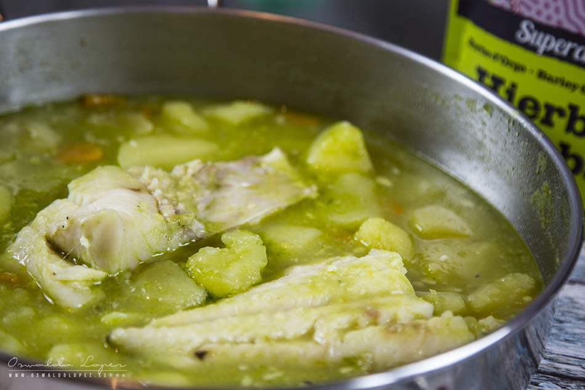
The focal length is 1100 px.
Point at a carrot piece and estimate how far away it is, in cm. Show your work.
Position in the image: (80, 153)
Endpoints: (58, 156), (103, 151)
Size in the image = √((103 − 58)² + (156 − 151)²) = 45 px
Real size ≈ 2.3 cm
Distance = focal length × real size / size in the image = 1100 × 2.3 / 45 = 56.2 cm
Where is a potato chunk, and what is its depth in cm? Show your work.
Position in the image: (163, 151)
Endpoints: (117, 154), (218, 148)
Size in the image = √((218 − 117)² + (154 − 148)²) = 101 px
Real size ≈ 5.2 cm
Distance = focal length × real size / size in the image = 1100 × 5.2 / 101 = 56.6 cm
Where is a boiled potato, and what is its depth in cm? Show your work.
Position in the image: (459, 262)
Endpoints: (414, 260), (504, 259)
Size in the image = √((504 − 414)² + (260 − 259)²) = 90 px
Real size ≈ 4.1 cm
Distance = focal length × real size / size in the image = 1100 × 4.1 / 90 = 50.1 cm
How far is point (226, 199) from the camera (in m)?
0.52
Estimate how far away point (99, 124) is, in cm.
58.8
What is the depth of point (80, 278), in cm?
45.9
